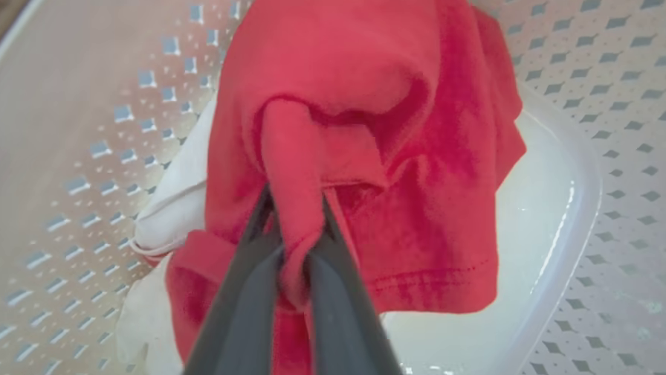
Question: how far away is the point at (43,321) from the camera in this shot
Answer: Approximately 105 millimetres.

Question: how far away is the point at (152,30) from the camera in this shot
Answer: Approximately 87 millimetres.

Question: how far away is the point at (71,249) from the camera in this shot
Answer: Approximately 104 millimetres.

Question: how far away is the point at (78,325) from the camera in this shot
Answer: Approximately 123 millimetres.

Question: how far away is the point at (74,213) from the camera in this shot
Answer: Approximately 97 millimetres.

